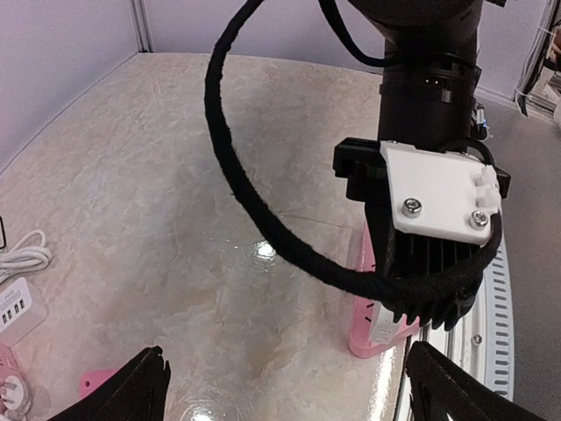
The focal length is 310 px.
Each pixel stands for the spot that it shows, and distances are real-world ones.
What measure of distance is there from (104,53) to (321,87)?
22.22 inches

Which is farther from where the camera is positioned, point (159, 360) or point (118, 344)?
point (118, 344)

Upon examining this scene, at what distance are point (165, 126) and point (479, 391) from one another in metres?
0.52

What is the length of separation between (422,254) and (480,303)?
26.4cm

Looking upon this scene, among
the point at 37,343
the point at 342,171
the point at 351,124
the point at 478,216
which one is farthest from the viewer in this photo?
the point at 351,124

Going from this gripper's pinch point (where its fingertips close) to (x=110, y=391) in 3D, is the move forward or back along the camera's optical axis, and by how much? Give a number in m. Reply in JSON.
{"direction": "back", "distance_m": 0.031}

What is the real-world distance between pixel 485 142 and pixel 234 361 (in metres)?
0.52

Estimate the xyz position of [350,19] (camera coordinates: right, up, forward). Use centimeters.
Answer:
(15.4, 43.0, 59.5)

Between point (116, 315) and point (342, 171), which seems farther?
point (116, 315)

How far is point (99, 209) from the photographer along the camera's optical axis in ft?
1.20

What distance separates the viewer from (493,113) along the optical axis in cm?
52.8

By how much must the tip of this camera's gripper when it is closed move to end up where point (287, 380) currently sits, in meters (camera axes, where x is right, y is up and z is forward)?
(0.003, -0.097, 0.149)

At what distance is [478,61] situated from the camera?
0.56 metres

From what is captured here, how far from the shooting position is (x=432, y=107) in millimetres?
138

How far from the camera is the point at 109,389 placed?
64mm

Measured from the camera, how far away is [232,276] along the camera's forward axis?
309 mm

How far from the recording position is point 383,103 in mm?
161

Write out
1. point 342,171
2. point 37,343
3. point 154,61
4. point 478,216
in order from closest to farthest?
point 478,216, point 342,171, point 37,343, point 154,61

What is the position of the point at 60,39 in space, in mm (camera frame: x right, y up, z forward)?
(-491, 382, 490)

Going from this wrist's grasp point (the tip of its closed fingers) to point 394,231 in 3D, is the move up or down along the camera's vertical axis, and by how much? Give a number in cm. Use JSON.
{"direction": "up", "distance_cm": 4.4}

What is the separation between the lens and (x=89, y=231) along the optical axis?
0.34 metres

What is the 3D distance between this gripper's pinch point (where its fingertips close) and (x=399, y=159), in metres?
0.09

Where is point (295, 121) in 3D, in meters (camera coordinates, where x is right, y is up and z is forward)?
(0.023, 0.142, 0.480)

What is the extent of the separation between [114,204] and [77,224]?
2.31 inches

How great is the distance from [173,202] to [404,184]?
1.046ft

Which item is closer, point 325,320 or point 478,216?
point 478,216

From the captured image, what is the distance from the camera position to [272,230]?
0.08m
